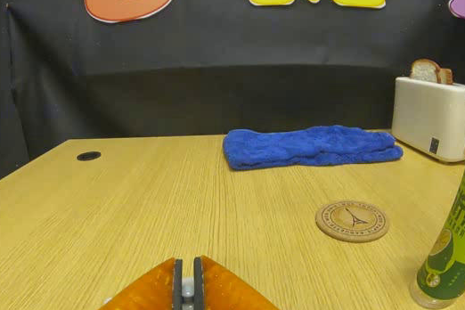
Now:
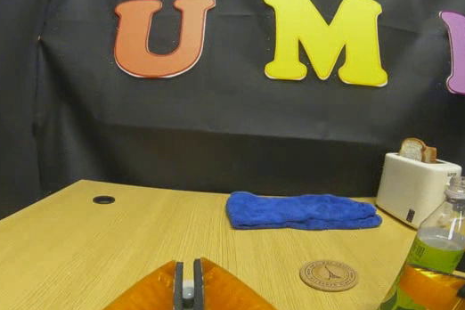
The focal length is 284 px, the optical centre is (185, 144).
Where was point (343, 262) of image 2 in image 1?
[367, 202]
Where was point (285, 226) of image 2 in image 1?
[293, 164]
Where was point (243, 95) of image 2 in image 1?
[229, 26]
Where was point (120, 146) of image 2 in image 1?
[104, 99]
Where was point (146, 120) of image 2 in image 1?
[127, 67]
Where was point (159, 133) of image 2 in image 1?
[143, 78]
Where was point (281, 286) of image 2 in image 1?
[293, 237]
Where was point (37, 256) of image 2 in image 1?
[9, 223]
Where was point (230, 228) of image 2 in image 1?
[228, 170]
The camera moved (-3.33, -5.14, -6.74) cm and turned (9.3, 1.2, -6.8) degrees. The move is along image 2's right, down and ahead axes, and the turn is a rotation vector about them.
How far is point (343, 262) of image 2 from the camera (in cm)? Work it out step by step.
Match in image 1: (367, 202)
Lens distortion: too large to triangulate
Estimated depth ≈ 36.2 cm
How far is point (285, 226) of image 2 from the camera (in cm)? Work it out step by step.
Match in image 1: (293, 164)
Lens distortion: too large to triangulate
Estimated depth ≈ 52.1 cm
